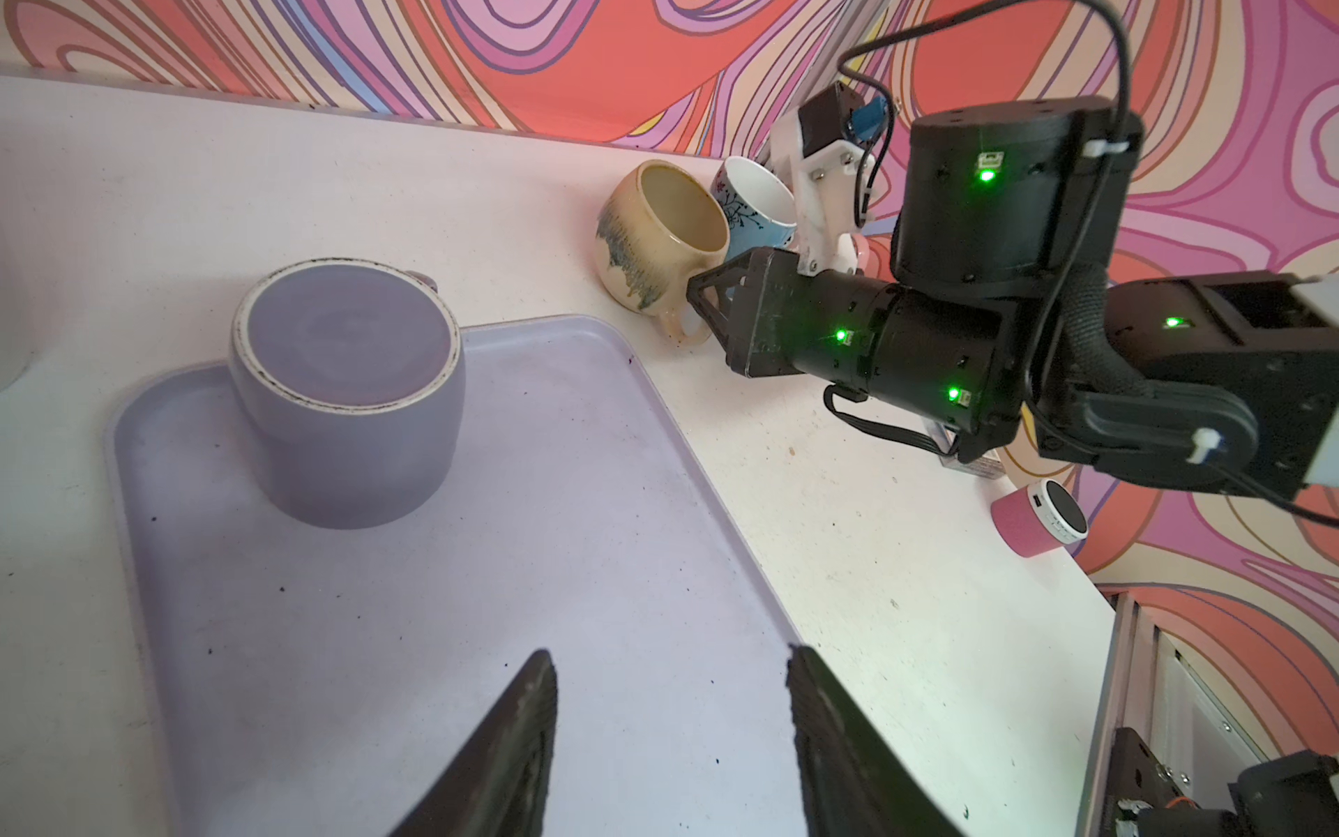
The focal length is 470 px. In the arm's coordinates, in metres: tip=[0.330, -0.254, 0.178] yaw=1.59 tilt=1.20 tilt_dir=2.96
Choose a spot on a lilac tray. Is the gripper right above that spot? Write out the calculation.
Lilac tray: at (337, 649)
Spot straight below the gripper: (500, 761)
Offset right in the image ≈ -0.075 m
Offset up in the image ≈ 0.034 m
Image right, in the arm's axes = (cos(yaw), sin(yaw)) = (cos(1.59), sin(1.59)) = (-0.019, 1.000)
Image up, in the arm's axes = (-sin(yaw), cos(yaw)) = (-1.000, -0.019)
Move = offset right × image right + offset up × image up = -0.075 × (-0.019, 1.000) + 0.034 × (-1.000, -0.019) = (-0.033, -0.076) m
Goal = tip + move = (0.330, -0.254) + (-0.033, -0.076) = (0.297, -0.330) m
Length of the move = √((-0.033)² + (-0.076)²) = 0.083 m
Lined up (within 0.02 m)? 0.083 ≥ 0.02, so no
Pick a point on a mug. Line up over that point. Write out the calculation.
Mug: at (346, 361)
Spot straight below the gripper: (500, 761)
Offset right in the image ≈ -0.099 m
Offset up in the image ≈ 0.108 m
Image right, in the arm's axes = (cos(yaw), sin(yaw)) = (cos(1.59), sin(1.59)) = (-0.019, 1.000)
Image up, in the arm's axes = (-sin(yaw), cos(yaw)) = (-1.000, -0.019)
Move = offset right × image right + offset up × image up = -0.099 × (-0.019, 1.000) + 0.108 × (-1.000, -0.019) = (-0.106, -0.101) m
Goal = tip + move = (0.330, -0.254) + (-0.106, -0.101) = (0.224, -0.355) m
Length of the move = √((-0.106)² + (-0.101)²) = 0.146 m
Lined up before moving (within 0.02 m)? 0.146 ≥ 0.02, so no
